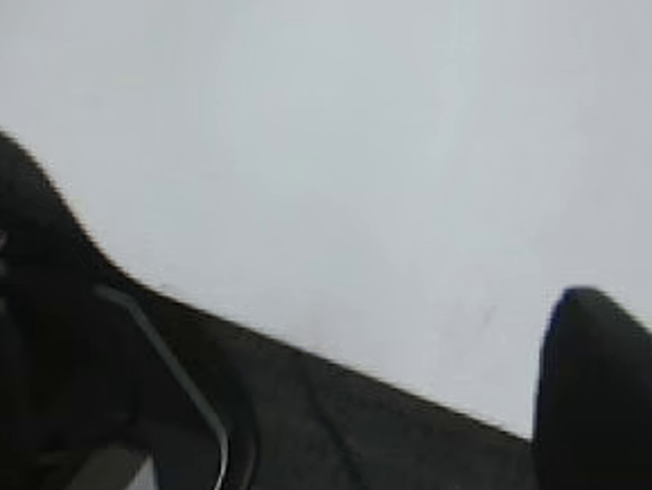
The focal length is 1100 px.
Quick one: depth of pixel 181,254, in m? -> I'd say 0.303 metres.
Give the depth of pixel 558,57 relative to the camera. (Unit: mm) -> I'd say 287 millimetres.
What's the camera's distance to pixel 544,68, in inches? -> About 11.3 inches.
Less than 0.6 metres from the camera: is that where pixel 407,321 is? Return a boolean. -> true
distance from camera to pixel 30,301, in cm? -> I'd say 74.2 centimetres.
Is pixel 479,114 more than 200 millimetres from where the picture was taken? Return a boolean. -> true
